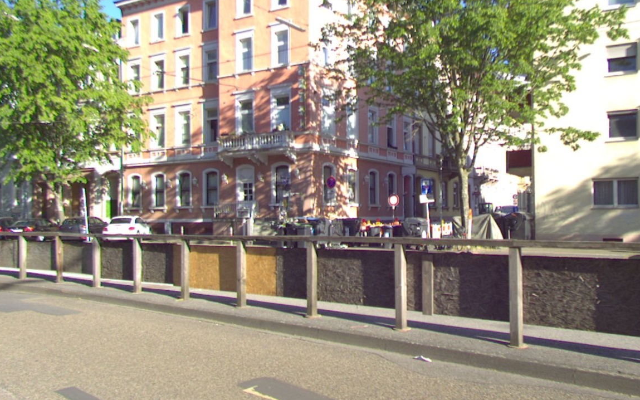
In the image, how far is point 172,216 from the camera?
36613 millimetres

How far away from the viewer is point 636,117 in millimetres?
22274

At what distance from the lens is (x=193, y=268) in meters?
9.18

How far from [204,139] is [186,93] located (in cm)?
325

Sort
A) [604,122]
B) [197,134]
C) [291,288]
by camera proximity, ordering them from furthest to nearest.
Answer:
[197,134] > [604,122] > [291,288]

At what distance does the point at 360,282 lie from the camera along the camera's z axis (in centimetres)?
689

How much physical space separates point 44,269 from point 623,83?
866 inches

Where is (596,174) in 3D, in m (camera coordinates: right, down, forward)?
(11.82, -1.05, 22.87)

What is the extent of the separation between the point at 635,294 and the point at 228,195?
2955cm

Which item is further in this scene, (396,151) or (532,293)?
(396,151)

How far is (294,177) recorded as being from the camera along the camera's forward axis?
99.5ft

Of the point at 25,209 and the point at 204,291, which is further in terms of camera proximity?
the point at 25,209

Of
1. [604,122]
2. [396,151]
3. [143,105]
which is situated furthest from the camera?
[396,151]

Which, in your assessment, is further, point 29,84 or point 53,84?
point 53,84

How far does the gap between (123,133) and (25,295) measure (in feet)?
77.7

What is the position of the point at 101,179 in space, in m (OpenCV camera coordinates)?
(-15.22, -1.37, 40.49)

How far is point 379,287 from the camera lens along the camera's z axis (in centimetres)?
663

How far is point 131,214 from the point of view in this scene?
128ft

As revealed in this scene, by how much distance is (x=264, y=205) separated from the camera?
31.7m

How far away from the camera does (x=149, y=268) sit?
10052 millimetres

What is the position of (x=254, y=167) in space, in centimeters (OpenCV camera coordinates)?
(-359, -176, 3156)

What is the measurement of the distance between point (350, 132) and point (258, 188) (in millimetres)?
6593

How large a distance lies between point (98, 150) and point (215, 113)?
7.01 meters
